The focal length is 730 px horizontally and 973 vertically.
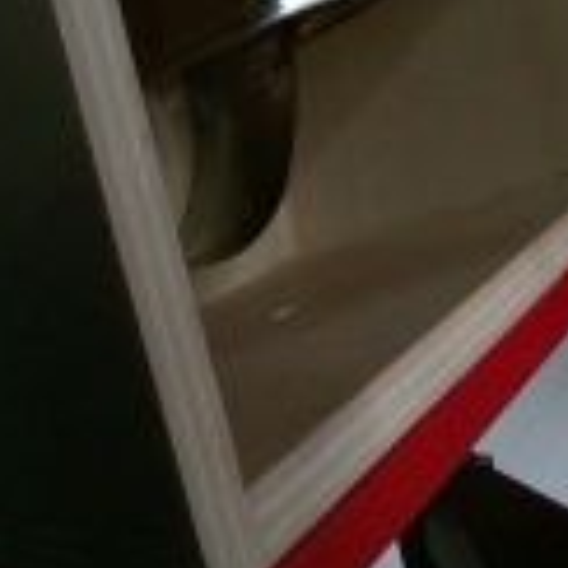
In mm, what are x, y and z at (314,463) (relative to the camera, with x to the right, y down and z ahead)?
(3, 15, 81)

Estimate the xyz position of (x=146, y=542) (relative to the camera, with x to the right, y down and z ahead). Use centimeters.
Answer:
(-1.4, 2.0, 7.3)

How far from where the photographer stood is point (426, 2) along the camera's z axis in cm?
15.5

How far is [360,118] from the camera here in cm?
16.9

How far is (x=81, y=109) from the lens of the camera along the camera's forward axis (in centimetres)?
6.4

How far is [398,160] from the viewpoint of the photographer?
16.5 centimetres

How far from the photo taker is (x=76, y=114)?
2.53 inches

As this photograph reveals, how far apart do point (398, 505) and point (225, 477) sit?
29 mm

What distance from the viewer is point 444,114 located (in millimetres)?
157

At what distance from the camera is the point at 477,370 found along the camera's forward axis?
4.06 inches

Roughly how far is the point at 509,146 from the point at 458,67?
0.017 meters

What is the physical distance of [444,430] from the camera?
0.320 ft

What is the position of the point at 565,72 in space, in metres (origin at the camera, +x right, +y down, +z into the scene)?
(0.054, -0.031, 0.140)

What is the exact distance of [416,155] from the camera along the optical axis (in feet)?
0.533
